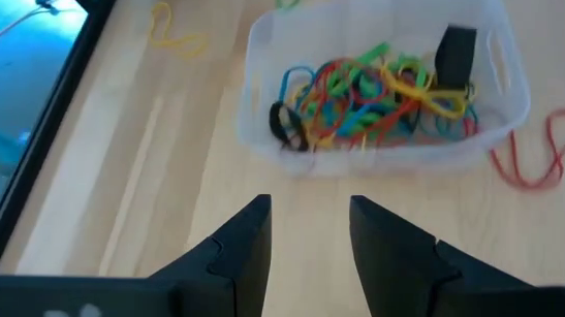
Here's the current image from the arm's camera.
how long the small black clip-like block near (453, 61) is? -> 53mm
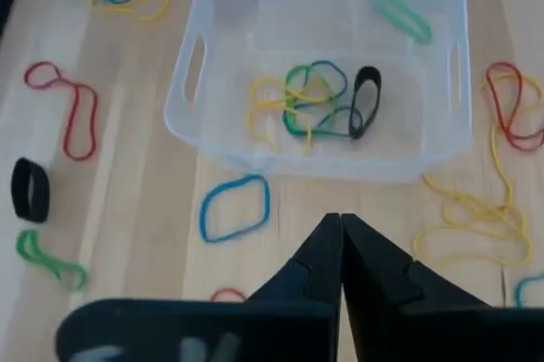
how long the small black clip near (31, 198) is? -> 52mm
